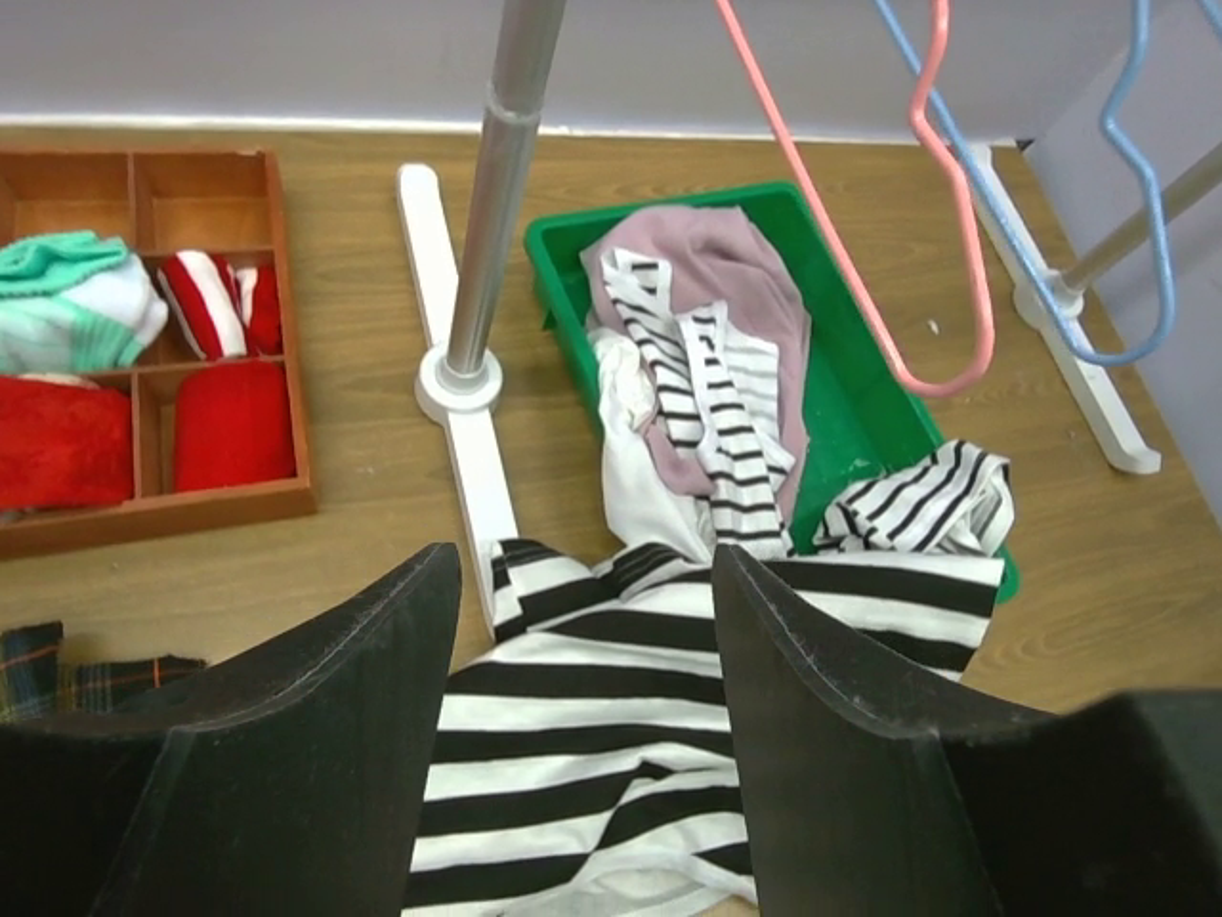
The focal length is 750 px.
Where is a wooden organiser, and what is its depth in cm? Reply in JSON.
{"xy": [172, 201], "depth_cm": 53.5}
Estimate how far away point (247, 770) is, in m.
0.065
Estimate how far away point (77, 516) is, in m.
0.400
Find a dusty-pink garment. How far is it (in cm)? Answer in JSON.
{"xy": [722, 258], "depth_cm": 56.8}
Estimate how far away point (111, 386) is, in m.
0.439
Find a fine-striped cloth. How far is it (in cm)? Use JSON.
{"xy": [948, 505], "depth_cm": 50.8}
